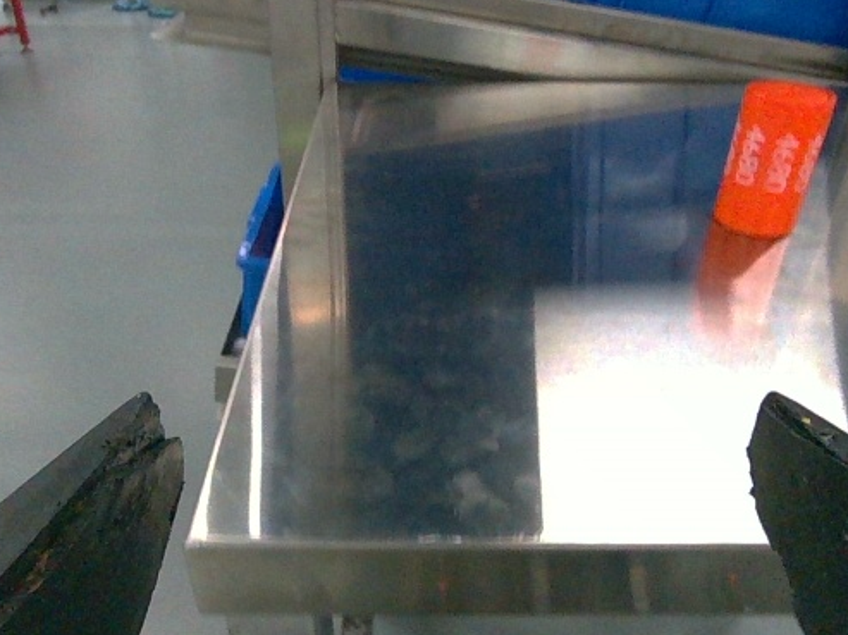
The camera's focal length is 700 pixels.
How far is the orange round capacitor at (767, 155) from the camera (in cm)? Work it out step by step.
Physical size ≈ 4.6 cm
Edge pixels: (732, 144), (812, 170)
Size in the image = √((812 − 732)² + (170 − 144)²) = 84 px
Distance = focal length × physical size / size in the image = 700 × 4.6 / 84 = 38.3 cm
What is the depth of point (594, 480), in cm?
25.7
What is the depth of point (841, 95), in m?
0.688
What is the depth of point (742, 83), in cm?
72.5
